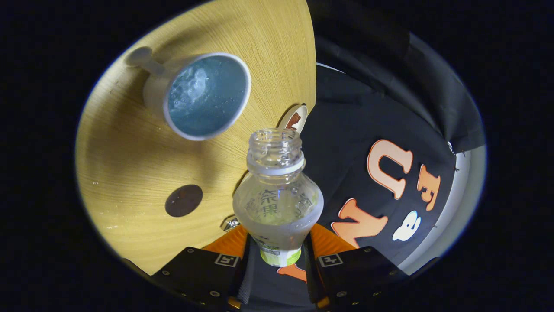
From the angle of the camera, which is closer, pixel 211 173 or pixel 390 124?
pixel 211 173

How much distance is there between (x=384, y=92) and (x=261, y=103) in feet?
3.00

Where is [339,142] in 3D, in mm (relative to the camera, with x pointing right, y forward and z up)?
(299, 683, 114)

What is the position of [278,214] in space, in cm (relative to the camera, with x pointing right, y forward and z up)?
(-0.2, 8.0, -3.6)

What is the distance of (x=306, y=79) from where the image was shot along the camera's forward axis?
0.43 meters

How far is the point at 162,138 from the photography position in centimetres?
16.4

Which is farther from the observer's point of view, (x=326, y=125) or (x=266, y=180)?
(x=326, y=125)

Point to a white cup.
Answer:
(203, 95)

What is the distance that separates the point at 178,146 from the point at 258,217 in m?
0.22

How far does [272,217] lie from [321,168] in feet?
2.02

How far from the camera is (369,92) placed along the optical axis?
2.338 feet

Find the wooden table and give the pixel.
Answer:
[125,164]

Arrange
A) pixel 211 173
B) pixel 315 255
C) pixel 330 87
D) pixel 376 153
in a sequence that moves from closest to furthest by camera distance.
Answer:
1. pixel 315 255
2. pixel 211 173
3. pixel 376 153
4. pixel 330 87

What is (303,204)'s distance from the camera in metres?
0.08

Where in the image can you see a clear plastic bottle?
(277, 195)

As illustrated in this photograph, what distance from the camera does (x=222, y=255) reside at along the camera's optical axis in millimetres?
66

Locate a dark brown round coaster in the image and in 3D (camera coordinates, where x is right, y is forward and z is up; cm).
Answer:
[184,200], at (-23.3, 27.2, -10.7)

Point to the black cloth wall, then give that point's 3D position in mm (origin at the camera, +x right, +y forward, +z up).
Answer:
(372, 121), at (535, 676, 269)

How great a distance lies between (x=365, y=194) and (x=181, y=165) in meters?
0.73

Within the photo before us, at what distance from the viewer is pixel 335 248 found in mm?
79

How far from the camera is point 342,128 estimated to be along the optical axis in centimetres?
70.1

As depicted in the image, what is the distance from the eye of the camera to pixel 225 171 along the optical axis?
0.37 m
